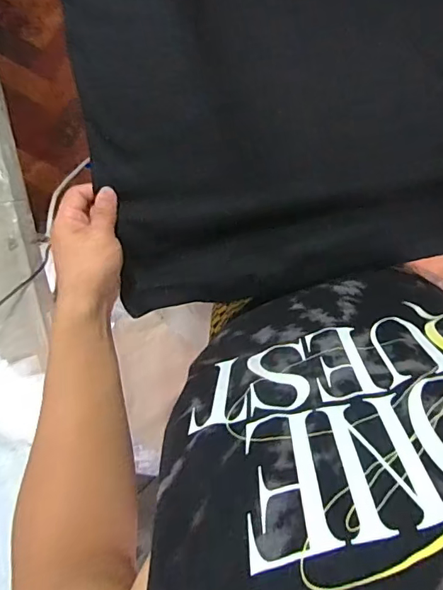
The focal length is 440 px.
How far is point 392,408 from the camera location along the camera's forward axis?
0.880ft

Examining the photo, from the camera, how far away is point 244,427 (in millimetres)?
290

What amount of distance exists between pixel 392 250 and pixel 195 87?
0.929 feet

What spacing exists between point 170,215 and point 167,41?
0.604 feet

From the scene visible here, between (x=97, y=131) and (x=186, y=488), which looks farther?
(x=97, y=131)

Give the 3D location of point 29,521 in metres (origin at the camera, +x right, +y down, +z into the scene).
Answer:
(-0.135, 0.159, 0.404)

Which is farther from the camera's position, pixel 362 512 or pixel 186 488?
pixel 186 488

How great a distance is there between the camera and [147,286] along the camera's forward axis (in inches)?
19.82

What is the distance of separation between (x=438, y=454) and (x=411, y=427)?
2.3cm

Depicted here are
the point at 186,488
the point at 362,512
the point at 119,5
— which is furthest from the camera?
the point at 119,5

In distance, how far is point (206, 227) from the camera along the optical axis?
0.500 m

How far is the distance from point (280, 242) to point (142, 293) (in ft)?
0.519

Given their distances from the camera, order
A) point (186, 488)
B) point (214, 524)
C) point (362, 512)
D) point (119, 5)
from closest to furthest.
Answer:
point (362, 512)
point (214, 524)
point (186, 488)
point (119, 5)

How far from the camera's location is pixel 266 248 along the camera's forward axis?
499 mm

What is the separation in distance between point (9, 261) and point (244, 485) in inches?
20.28

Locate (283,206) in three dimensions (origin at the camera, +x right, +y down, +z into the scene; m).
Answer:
(0.072, -0.103, 0.486)

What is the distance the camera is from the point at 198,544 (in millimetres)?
238

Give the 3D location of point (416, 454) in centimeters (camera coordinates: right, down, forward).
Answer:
(10.2, 7.9, 23.5)

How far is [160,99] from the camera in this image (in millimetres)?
455

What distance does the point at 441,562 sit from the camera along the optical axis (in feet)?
0.621

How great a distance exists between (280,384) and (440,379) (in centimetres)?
10.6

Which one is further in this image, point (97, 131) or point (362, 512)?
point (97, 131)

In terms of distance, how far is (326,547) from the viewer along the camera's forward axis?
0.210m
